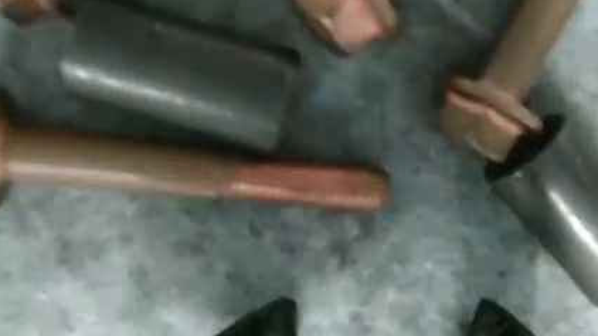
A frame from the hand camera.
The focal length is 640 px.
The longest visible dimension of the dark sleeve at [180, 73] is 0.04 meters.
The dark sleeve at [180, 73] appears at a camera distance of 0.10 meters.
